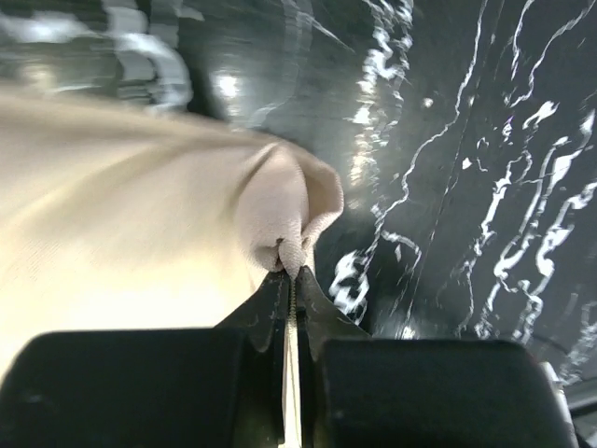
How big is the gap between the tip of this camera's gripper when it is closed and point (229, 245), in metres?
0.038

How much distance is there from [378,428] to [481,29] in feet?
0.647

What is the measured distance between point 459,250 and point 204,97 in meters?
0.185

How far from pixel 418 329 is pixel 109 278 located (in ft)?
0.683

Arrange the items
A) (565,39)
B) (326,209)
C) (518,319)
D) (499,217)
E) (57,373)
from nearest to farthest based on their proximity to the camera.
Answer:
(57,373) → (326,209) → (565,39) → (499,217) → (518,319)

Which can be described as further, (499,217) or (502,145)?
(499,217)

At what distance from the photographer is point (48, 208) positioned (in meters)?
0.139

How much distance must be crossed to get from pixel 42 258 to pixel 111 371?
0.472 feet

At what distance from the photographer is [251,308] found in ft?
0.315

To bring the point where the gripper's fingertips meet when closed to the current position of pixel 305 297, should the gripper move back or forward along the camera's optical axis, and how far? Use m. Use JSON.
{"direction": "back", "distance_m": 0.044}

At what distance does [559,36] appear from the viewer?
19.0 cm

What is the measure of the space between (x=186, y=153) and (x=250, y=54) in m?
0.048

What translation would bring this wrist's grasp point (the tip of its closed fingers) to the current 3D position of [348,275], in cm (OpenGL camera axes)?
(3.1, -1.0, -7.0)

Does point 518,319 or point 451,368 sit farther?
point 518,319

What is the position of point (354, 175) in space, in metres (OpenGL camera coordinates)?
(0.028, 0.027, -0.188)

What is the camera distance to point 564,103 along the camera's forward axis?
21.2 centimetres

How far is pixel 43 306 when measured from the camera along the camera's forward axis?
15.3 centimetres

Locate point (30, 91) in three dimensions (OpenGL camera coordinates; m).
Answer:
(-0.097, 0.049, -0.129)

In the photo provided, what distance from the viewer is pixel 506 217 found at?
0.791 ft

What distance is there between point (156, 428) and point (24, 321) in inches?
6.51

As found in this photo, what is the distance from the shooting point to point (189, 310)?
0.179 meters

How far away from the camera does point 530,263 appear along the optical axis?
27.4 cm

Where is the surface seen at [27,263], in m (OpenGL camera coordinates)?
(-0.109, -0.015, -0.144)

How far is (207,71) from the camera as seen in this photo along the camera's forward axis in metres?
0.145

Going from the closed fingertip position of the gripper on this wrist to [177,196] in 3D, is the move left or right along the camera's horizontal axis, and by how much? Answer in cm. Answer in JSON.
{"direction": "left", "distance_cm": 4.9}

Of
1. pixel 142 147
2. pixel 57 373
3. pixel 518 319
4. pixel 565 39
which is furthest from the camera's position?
pixel 518 319

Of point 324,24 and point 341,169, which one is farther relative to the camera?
point 341,169
